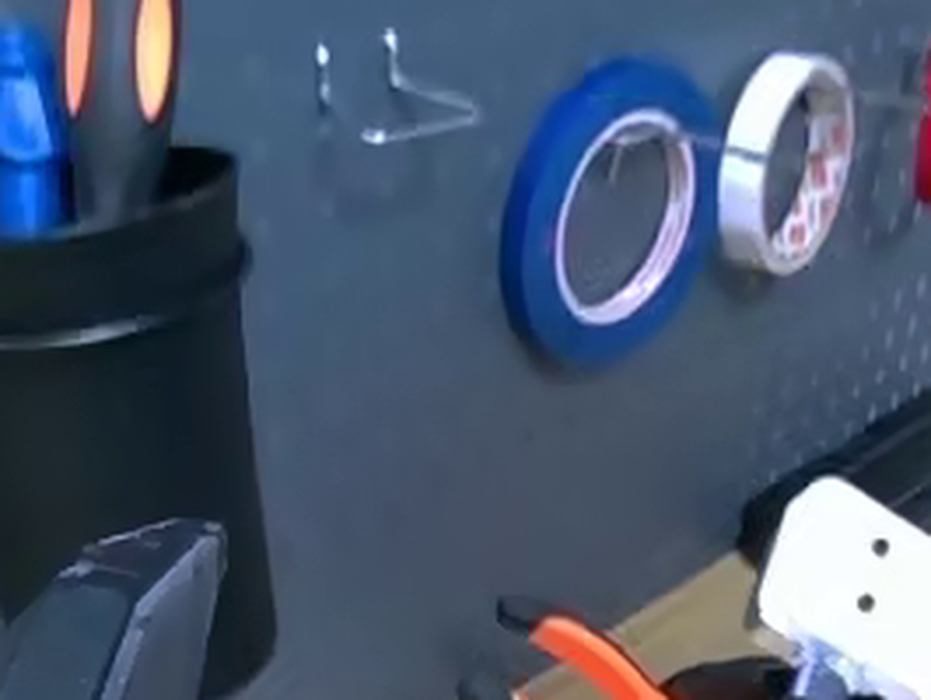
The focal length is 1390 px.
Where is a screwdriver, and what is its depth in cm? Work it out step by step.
Pixel: (120, 29)
Edge pixels: (64, 61), (176, 61)
Size in the image = 176 - 64 = 112 px
True size: about 2.4 cm
Depth = focal length * true size / size in the image = 1390 * 2.4 / 112 = 29.8 cm
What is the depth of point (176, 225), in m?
0.273
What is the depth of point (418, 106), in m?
0.440
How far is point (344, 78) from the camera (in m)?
0.414
